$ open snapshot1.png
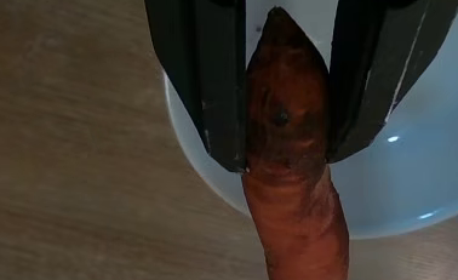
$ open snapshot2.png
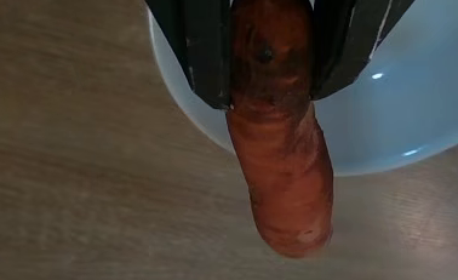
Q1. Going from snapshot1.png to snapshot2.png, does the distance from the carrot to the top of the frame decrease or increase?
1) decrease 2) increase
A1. 1) decrease

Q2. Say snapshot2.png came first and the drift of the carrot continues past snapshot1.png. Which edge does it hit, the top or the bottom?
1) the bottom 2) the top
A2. 1) the bottom

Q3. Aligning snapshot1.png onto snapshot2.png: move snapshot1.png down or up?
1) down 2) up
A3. 2) up

